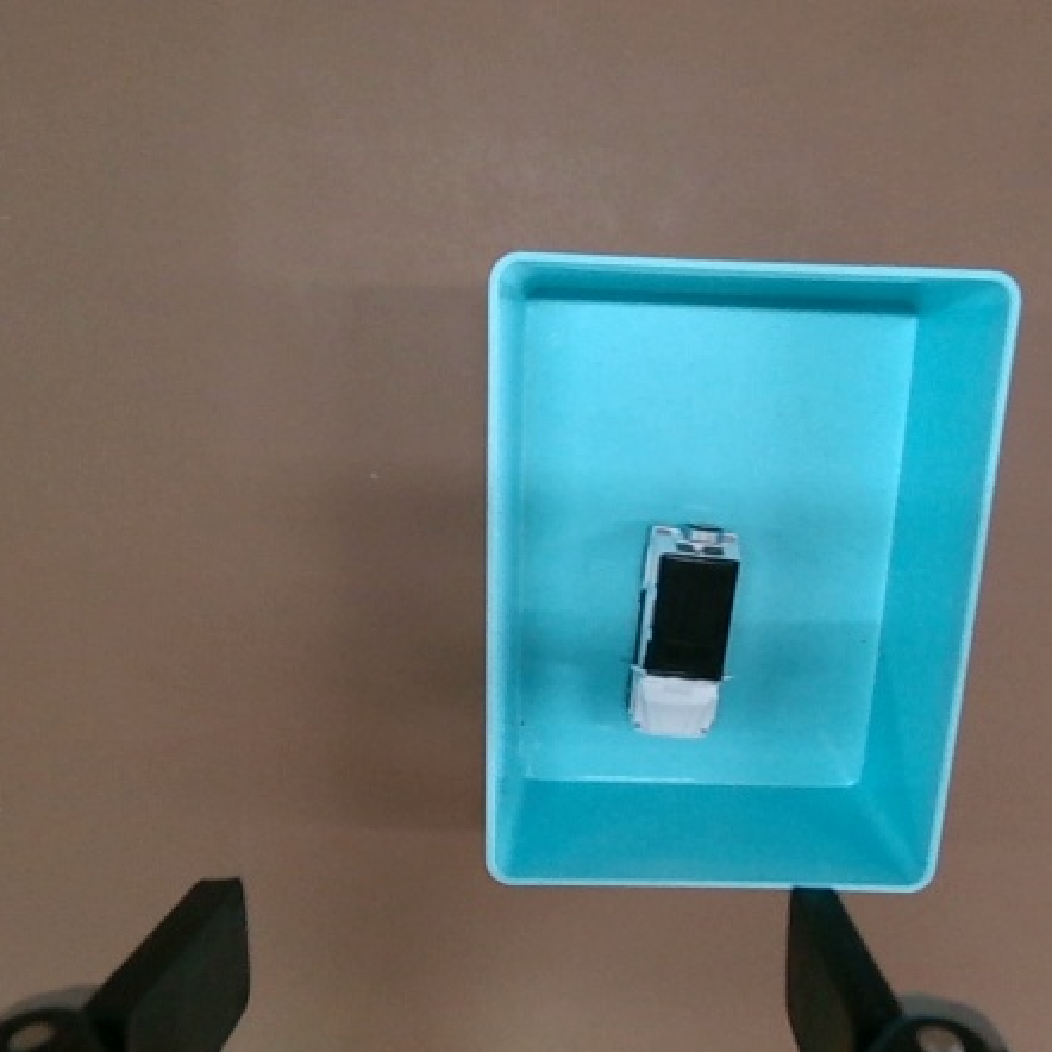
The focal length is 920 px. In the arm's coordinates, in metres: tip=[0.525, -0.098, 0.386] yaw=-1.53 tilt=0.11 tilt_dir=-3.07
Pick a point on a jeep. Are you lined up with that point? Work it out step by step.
Jeep: at (686, 631)
Going straight down, the gripper lands at: (558, 525)
Offset right in the image ≈ 0.070 m
Offset up in the image ≈ -0.052 m
Image right, in the arm's axes = (cos(yaw), sin(yaw)) = (cos(-1.53), sin(-1.53)) = (0.041, -0.999)
Image up, in the arm's axes = (-sin(yaw), cos(yaw)) = (0.999, 0.041)
Move = offset right × image right + offset up × image up = 0.070 × (0.041, -0.999) + (-0.052) × (0.999, 0.041) = (-0.049, -0.072) m
Goal = tip + move = (0.525, -0.098) + (-0.049, -0.072) = (0.476, -0.170) m
Length of the move = √((-0.049)² + (-0.072)²) = 0.087 m
Lined up (within 0.02 m)? 0.087 ≥ 0.02, so no
